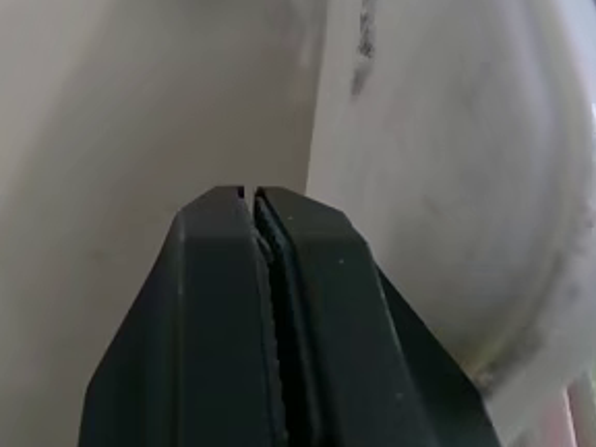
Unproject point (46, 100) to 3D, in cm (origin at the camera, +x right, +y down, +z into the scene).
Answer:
(-5.8, -2.8, 18.1)

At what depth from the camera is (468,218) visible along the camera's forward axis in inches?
3.47

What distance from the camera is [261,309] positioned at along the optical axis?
0.224 ft

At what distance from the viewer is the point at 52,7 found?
0.203 meters

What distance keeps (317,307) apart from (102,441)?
0.067 feet

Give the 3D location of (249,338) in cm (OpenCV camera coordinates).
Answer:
(-0.4, 0.9, 6.5)

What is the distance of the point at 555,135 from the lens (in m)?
0.078

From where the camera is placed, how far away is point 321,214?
0.284ft

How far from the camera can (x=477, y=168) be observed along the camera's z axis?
0.296 ft

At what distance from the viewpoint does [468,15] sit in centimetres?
10.7

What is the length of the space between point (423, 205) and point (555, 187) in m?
0.026

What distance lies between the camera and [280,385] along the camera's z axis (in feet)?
0.208

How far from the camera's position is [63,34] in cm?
19.7

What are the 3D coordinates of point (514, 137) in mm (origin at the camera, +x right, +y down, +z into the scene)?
(21, -9, 84)
